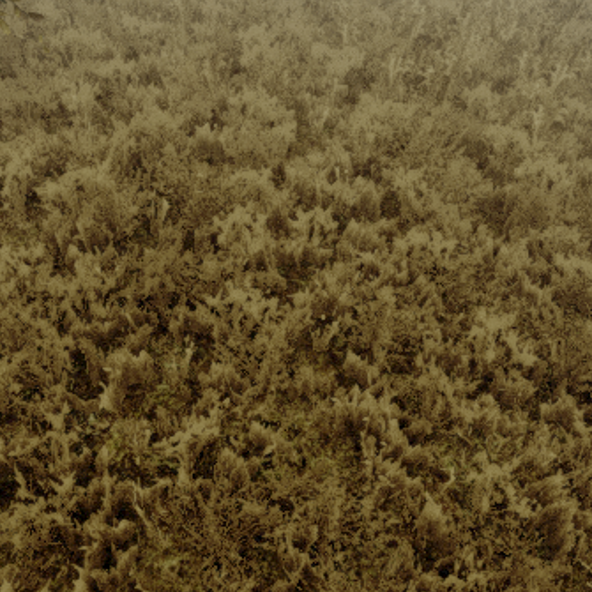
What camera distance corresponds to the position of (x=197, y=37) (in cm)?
747

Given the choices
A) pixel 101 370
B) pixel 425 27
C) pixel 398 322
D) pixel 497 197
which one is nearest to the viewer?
pixel 101 370

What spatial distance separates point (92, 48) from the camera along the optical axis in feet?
21.9

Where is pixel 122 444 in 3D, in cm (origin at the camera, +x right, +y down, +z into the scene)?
(-115, 95, 389)

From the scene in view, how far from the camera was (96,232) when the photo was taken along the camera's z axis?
15.9ft

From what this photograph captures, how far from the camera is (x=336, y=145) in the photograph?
5.86 meters

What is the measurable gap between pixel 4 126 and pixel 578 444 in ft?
20.3

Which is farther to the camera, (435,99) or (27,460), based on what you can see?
(435,99)

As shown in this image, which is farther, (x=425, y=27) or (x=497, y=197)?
(x=425, y=27)

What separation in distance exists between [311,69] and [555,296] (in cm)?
412

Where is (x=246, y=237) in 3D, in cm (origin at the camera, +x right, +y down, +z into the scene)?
(-42, -51, 476)

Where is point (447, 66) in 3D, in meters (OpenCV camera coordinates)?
(2.04, -3.09, 7.25)

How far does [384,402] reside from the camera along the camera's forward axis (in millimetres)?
3956

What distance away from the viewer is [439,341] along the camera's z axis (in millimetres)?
4440

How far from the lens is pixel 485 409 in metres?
4.08

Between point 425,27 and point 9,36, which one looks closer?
point 9,36

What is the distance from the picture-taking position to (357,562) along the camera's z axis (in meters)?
3.59

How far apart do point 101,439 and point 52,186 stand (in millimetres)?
2095

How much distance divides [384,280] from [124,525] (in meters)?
2.71

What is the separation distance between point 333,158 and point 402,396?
272 centimetres

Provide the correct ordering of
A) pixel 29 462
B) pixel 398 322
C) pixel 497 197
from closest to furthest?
pixel 29 462 → pixel 398 322 → pixel 497 197

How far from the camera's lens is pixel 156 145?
19.0 ft

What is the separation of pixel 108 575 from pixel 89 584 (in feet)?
0.42
